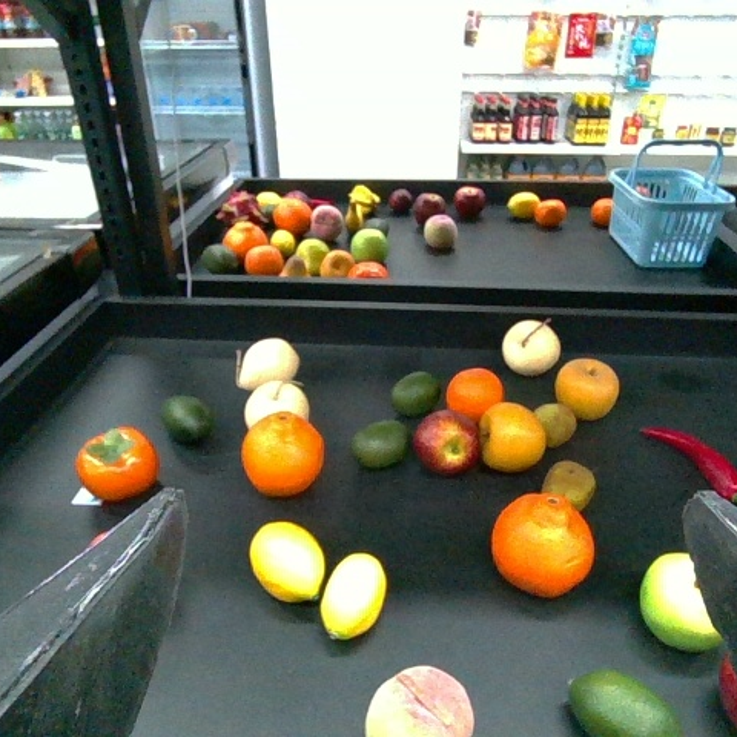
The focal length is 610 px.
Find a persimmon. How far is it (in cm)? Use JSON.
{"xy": [117, 464], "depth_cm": 70.2}
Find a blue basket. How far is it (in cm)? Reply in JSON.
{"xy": [673, 214], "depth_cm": 145.2}
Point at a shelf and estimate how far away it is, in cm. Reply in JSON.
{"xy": [489, 660], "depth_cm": 56.1}
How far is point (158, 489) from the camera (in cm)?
76.2
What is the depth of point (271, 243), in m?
1.599
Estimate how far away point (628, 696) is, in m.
0.481
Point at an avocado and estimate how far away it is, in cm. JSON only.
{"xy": [624, 705], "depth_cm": 47.6}
